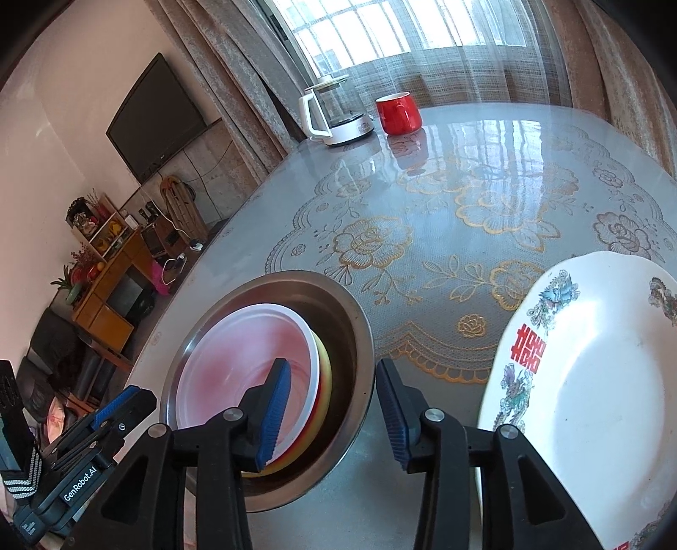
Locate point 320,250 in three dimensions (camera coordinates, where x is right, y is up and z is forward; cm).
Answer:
(-1.5, 5.3, 30.1)

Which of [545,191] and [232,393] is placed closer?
[232,393]

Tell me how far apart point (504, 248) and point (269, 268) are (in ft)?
0.873

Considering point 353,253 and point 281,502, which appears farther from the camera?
point 353,253

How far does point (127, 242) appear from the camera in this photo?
190.9 cm

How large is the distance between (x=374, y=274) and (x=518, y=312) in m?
0.148

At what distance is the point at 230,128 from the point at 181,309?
1054 millimetres

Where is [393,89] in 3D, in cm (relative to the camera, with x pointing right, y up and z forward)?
(23.1, 78.4, 74.2)

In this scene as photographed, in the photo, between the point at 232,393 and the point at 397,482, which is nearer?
the point at 397,482

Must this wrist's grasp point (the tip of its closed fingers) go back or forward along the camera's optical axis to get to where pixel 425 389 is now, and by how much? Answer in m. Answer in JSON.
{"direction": "forward", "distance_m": 0.026}

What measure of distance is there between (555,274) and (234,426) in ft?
0.562

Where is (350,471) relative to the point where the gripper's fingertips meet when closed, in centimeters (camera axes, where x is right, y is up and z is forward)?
(1.0, -7.5, 0.9)

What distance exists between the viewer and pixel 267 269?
32.0 centimetres

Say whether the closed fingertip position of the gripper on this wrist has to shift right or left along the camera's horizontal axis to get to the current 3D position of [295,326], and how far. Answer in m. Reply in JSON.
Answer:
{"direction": "left", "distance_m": 0.024}

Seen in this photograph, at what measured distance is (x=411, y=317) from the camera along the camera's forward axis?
196mm

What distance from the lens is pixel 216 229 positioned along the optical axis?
63.24 inches

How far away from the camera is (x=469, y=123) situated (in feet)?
1.350

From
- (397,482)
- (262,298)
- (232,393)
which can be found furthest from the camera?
(262,298)

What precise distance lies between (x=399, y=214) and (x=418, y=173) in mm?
106

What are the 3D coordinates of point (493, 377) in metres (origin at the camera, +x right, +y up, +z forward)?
(0.072, -0.037, 0.097)

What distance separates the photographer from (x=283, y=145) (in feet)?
3.037

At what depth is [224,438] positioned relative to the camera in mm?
65

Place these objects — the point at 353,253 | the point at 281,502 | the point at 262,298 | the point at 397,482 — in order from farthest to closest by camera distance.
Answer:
1. the point at 353,253
2. the point at 262,298
3. the point at 397,482
4. the point at 281,502

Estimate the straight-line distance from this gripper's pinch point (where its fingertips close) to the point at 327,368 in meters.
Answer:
0.013

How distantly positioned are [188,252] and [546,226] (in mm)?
1963

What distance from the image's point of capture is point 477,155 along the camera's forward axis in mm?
314

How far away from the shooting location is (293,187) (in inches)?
18.96
